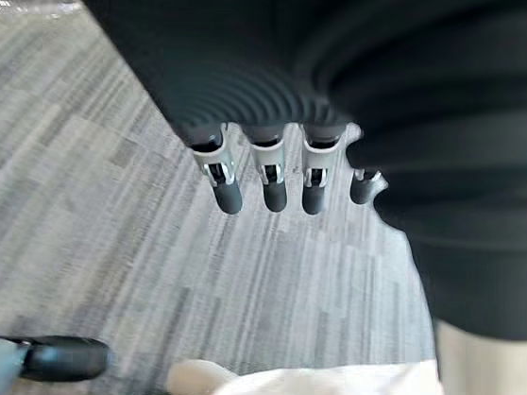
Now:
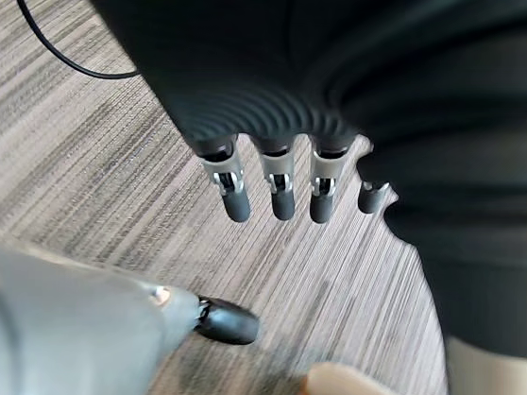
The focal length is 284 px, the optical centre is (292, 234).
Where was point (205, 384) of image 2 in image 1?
out of view
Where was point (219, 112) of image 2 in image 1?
on the gripper
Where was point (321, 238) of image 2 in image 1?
[175, 246]
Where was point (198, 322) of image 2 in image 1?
[23, 368]
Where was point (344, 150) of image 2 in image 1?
moved
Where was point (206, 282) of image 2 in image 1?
[32, 321]
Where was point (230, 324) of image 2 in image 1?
[66, 360]
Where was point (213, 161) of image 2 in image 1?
on the gripper
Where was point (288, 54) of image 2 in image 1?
on the gripper
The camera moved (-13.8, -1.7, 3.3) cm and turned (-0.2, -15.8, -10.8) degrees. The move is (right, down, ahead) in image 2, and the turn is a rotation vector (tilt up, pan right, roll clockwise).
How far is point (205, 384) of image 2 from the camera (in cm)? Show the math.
Same point in image 1: out of view, so can't triangulate
Estimated depth ~ 48.3 cm
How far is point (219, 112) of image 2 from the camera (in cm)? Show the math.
Same point in image 1: it moves with the camera, so can't triangulate
Estimated depth ~ 8.5 cm
